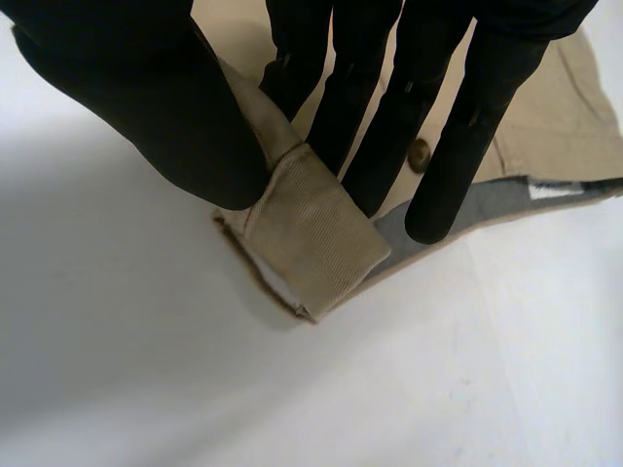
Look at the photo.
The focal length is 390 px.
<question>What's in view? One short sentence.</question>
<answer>A black robotic hand, a tan garment with a grey inner band, and a white surface are in view.</answer>
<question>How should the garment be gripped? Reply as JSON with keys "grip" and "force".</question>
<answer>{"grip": "pinch a fold of the fabric between the thumb and fingers", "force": "gentle but firm enough that it doesn't slip"}</answer>
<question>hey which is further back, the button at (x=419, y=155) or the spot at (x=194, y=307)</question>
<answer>the button at (x=419, y=155)</answer>
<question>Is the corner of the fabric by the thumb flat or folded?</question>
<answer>Folded over</answer>
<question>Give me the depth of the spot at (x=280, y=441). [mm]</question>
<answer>152 millimetres</answer>
